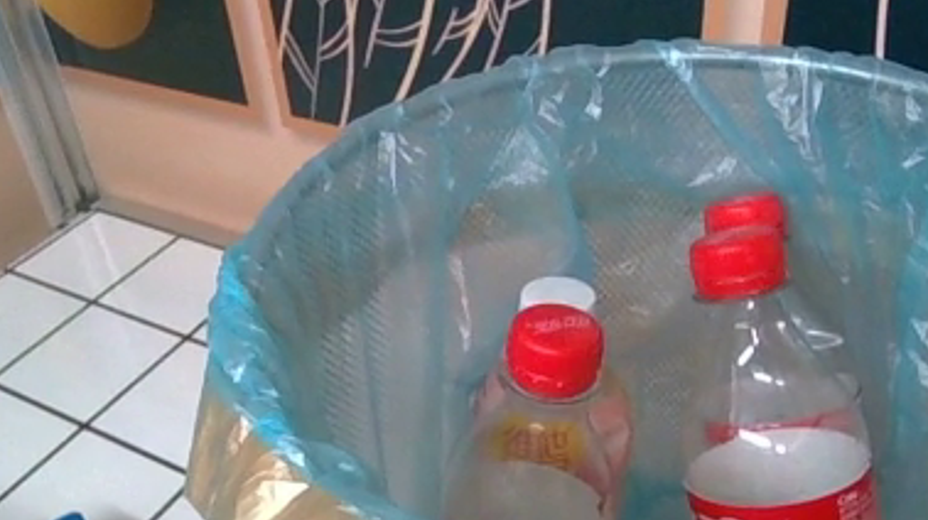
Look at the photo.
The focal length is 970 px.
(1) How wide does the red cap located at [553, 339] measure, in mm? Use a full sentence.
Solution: The real-world width of the red cap located at [553, 339] is close to 29 millimetres.
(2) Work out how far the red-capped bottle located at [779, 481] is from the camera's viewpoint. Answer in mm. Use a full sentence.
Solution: The camera is separated from the red-capped bottle located at [779, 481] by 316 millimetres.
